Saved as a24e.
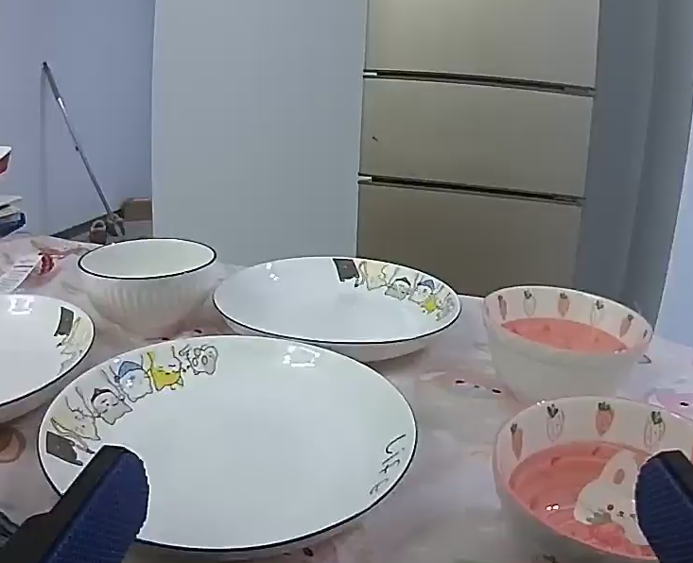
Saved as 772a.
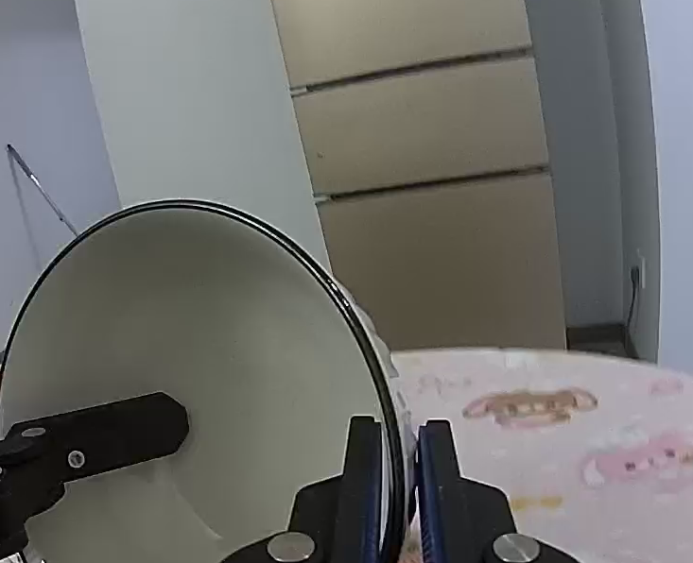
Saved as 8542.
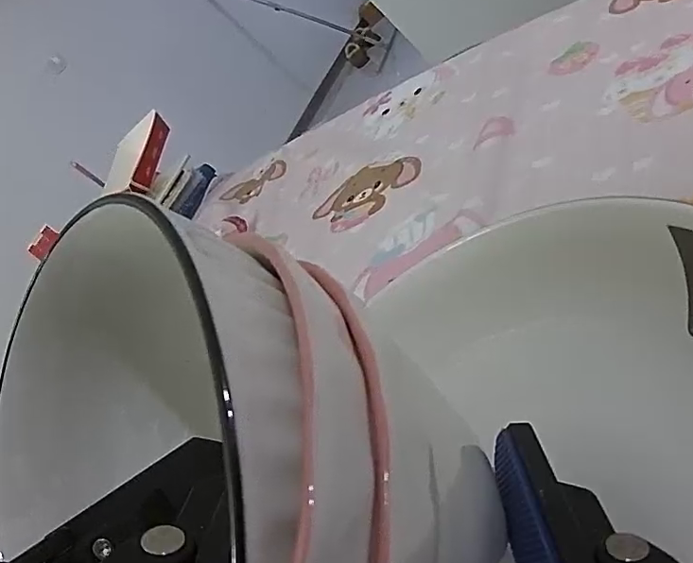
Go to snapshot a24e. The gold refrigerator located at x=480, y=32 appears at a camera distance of 1.2m.
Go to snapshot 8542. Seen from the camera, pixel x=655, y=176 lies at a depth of 0.2m.
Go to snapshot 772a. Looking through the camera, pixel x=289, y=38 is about 1.2m away.
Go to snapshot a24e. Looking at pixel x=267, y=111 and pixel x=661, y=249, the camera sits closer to pixel x=661, y=249.
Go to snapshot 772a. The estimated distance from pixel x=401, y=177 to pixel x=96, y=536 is 1.1m.
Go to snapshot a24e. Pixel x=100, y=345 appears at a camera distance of 0.4m.
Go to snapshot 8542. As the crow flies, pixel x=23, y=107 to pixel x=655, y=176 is 2.6m.
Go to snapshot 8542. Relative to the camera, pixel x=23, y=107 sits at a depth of 2.2m.
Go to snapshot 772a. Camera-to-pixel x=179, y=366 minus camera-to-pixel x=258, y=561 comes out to 0.1m.
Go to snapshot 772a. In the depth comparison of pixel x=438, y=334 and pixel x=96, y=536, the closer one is pixel x=96, y=536.
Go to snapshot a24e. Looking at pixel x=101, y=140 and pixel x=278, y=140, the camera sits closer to pixel x=278, y=140.
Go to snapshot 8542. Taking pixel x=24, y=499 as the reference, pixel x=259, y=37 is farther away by 2.8m.
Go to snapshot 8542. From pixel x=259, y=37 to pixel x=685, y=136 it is 3.1m.
